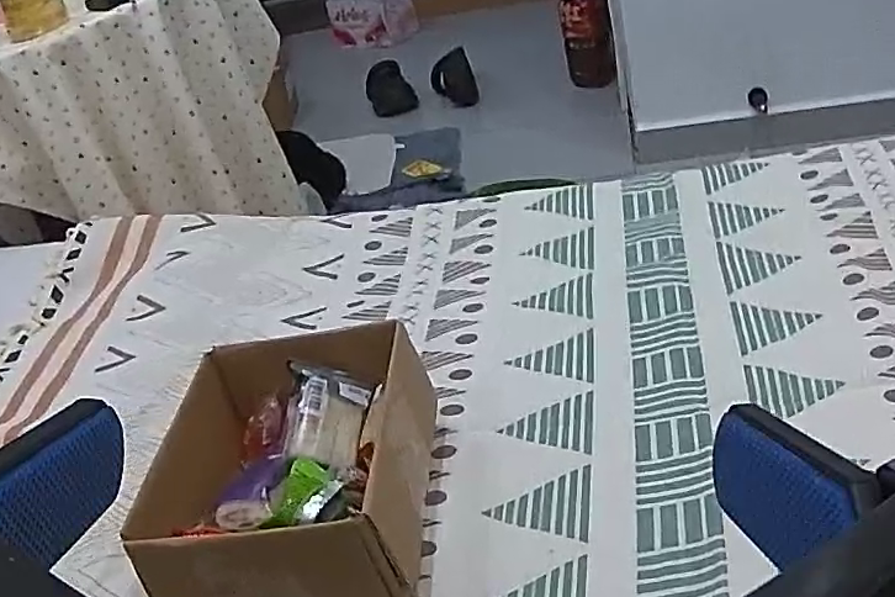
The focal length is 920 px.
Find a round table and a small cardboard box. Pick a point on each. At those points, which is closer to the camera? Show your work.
Round table: pixel (104, 102), depth ≈ 113.1 cm
Small cardboard box: pixel (264, 587), depth ≈ 47.9 cm
Depths: 47.9 < 113.1
Answer: small cardboard box
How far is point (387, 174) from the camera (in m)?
2.11
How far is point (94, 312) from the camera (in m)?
0.95
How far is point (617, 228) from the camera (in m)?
0.85
